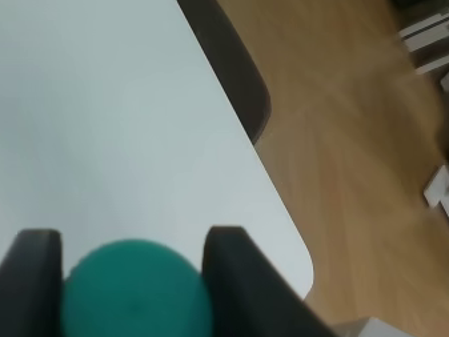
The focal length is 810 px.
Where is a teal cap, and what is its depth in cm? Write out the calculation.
Location: (136, 311)
Endpoints: (61, 322), (211, 322)
Apparent size = 211 − 61 = 150 px
Physical size ≈ 1.9 cm
Depth = focal length × physical size ÷ apparent size = 810 × 1.9 ÷ 150 = 10.3 cm
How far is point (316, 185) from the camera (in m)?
2.465
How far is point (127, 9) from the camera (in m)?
0.599
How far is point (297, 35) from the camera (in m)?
2.778
